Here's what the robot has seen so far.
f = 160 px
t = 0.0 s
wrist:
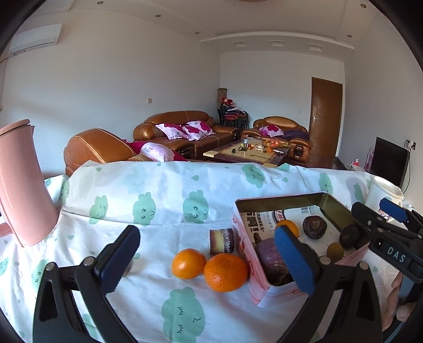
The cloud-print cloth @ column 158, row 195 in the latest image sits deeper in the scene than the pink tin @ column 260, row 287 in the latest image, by 16.1 cm.
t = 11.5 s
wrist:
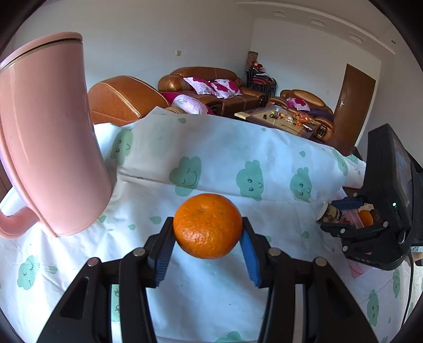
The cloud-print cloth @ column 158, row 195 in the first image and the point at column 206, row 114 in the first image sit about 362.7 cm from each other.
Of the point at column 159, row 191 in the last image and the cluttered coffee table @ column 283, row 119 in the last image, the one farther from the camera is the cluttered coffee table @ column 283, row 119 in the last image.
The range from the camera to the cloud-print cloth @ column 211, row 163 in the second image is 23.6 cm.
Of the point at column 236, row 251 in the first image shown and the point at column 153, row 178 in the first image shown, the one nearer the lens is the point at column 236, row 251 in the first image shown.
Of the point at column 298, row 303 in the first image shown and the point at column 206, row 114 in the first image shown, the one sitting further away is the point at column 206, row 114 in the first image shown.
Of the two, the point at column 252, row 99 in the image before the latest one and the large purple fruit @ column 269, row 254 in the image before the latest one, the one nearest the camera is the large purple fruit @ column 269, row 254 in the image before the latest one.
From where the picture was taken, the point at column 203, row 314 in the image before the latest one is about 12.1 cm away.
